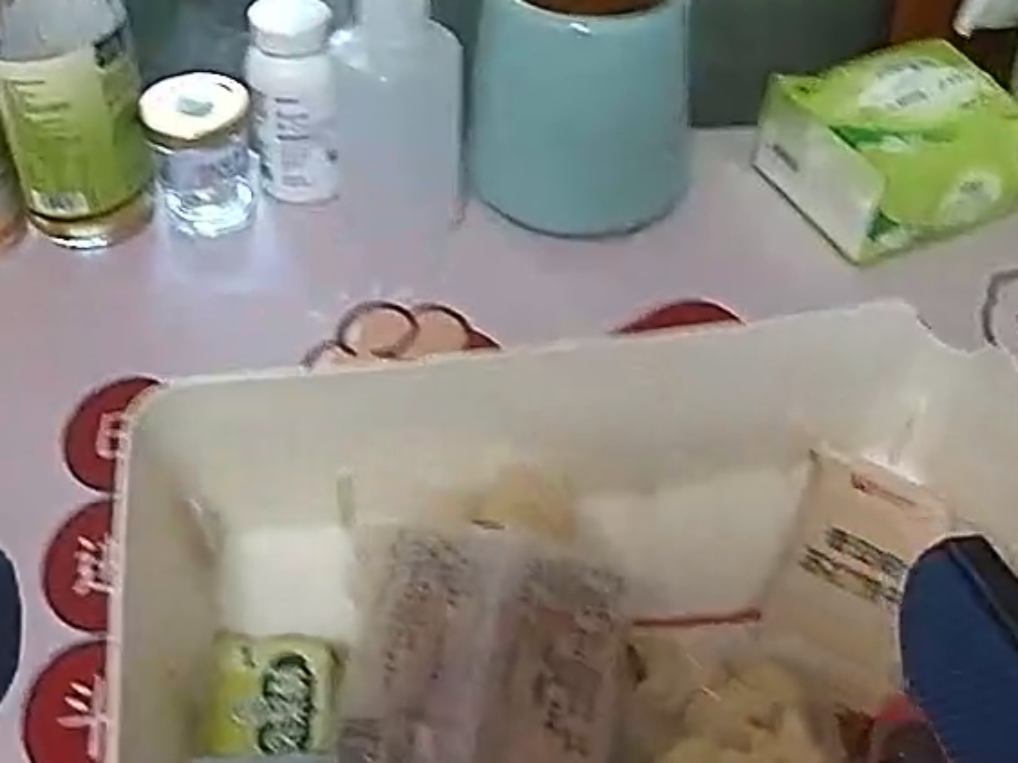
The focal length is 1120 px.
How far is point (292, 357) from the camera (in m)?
0.499
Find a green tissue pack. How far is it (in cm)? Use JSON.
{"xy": [890, 150], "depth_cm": 51.1}
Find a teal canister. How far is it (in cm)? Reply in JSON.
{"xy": [590, 20], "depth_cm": 48.5}
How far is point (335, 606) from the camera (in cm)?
39.5
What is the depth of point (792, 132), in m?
0.556
